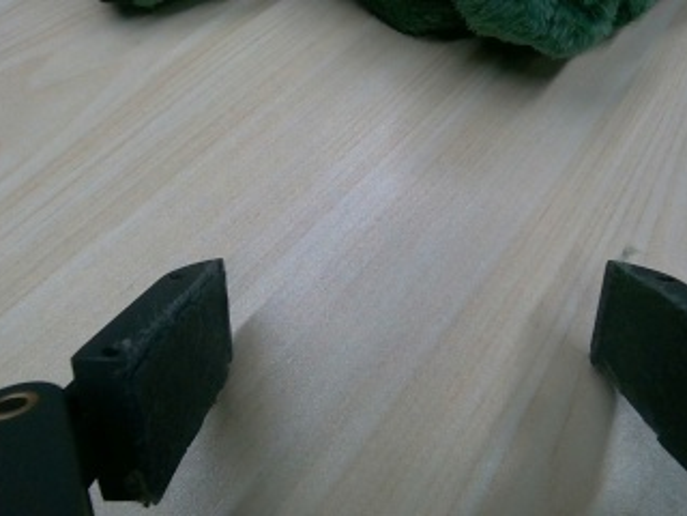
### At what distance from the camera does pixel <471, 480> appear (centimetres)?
Approximately 9.1 centimetres.

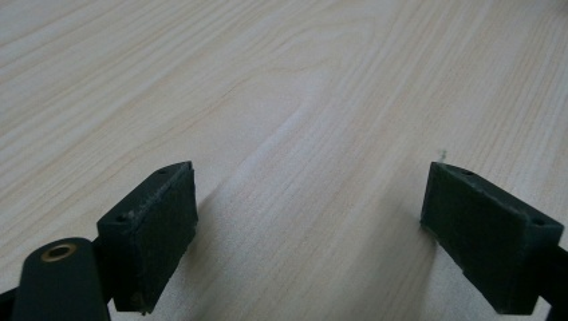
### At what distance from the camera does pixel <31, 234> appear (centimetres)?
Approximately 10.0 centimetres.

